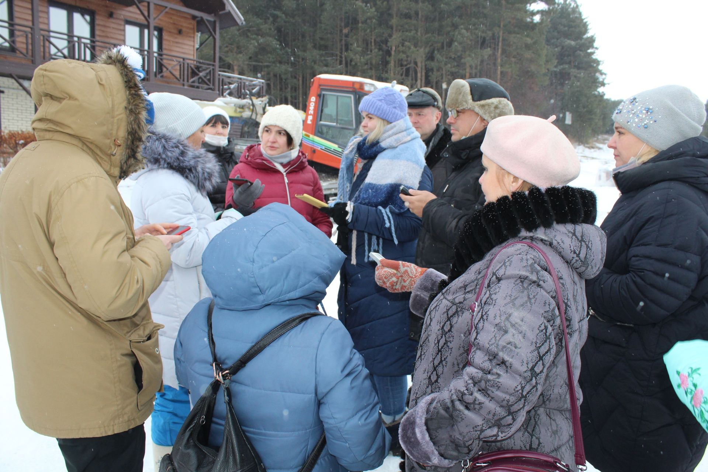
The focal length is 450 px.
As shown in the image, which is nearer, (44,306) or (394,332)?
(44,306)

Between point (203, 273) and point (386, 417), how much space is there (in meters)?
1.70

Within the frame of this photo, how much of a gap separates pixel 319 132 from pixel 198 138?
398 inches

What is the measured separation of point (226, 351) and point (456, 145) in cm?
161

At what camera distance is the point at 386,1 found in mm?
29203

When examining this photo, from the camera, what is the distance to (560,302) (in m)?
1.10

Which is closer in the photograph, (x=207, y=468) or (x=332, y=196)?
(x=207, y=468)

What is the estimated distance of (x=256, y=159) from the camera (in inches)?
118

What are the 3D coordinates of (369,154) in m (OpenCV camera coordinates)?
(0.09, -0.46, 2.58)

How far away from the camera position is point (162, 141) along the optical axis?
2.10 meters

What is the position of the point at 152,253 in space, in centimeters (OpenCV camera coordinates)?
(-70, 6, 158)

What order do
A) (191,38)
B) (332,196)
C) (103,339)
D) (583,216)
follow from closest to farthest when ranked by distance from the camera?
1. (583,216)
2. (103,339)
3. (332,196)
4. (191,38)

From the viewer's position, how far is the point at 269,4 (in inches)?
1234

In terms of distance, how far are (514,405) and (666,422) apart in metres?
1.12

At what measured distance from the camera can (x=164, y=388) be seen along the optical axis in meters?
2.05

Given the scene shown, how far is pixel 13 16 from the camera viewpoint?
13555 mm

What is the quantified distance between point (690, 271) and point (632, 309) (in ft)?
0.78

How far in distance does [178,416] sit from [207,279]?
996mm

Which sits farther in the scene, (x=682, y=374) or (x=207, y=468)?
(x=682, y=374)

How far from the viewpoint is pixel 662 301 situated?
165 cm

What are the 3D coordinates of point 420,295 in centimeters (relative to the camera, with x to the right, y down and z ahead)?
(26, 23, 176)

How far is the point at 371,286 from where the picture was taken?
8.03ft

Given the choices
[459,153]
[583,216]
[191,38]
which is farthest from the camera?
[191,38]
